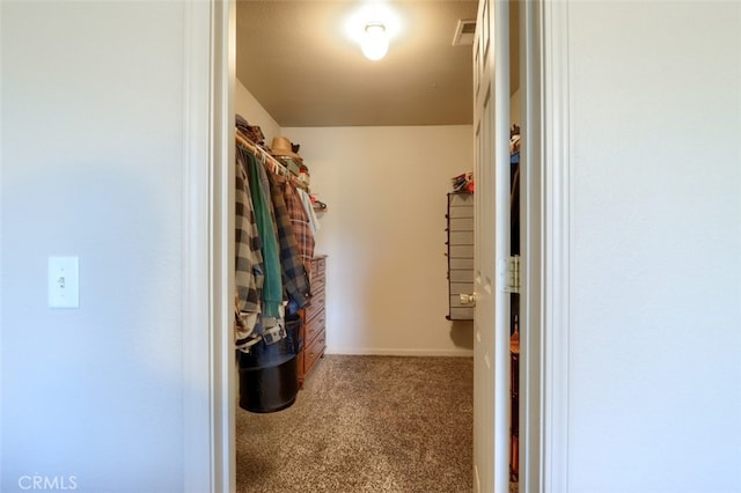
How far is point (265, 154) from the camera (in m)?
1.94
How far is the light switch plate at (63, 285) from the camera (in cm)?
70.4
